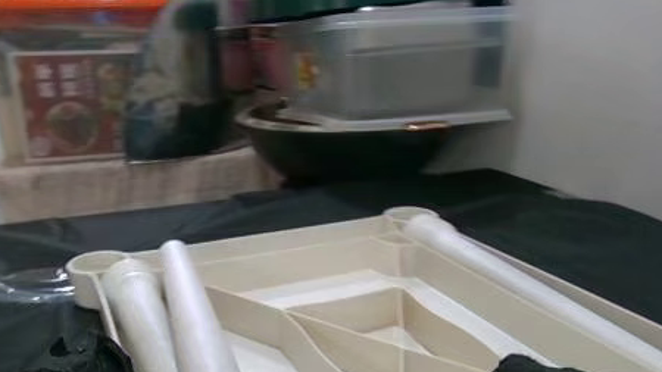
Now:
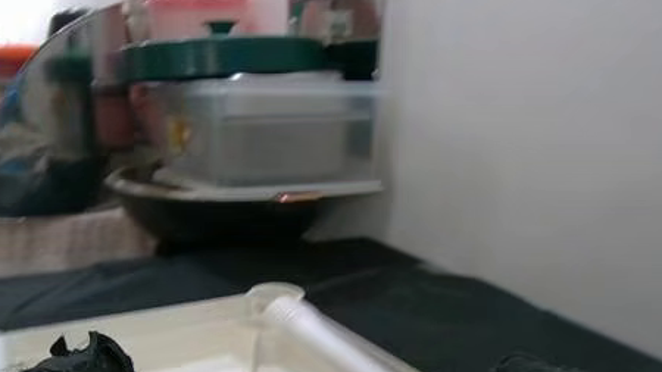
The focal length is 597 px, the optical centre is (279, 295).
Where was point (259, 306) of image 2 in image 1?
[398, 224]
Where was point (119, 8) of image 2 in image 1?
out of view
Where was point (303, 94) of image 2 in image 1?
[432, 23]
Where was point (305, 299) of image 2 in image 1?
[441, 218]
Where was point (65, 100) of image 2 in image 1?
[194, 46]
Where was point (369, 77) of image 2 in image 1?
[500, 1]
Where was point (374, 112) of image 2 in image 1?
[504, 38]
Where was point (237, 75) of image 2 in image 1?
[364, 8]
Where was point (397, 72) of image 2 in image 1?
out of view
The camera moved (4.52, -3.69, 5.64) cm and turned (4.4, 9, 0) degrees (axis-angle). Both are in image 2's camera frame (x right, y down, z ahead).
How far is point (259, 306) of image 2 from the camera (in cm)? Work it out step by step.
Match in image 1: (398, 224)
Lens distortion: small
Corrected for the turn = (398, 224) rotated by (-4.4, -9, 0) degrees = (302, 271)
Shift in x = 302 - 259 = 43 px
Pixels from centre = 302 - 279 = 23 px
Depth = (focal length * move right - pixels from centre * move ahead) / shift = (597 * 4.52 - 23 * 5.64) / 43 = (2698.44 - 129.72) / 43 = 2568.72 / 43 = 59.7 cm
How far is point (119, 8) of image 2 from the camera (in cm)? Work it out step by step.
Match in image 1: out of view, so can't triangulate
Depth by eye: about 114.2 cm
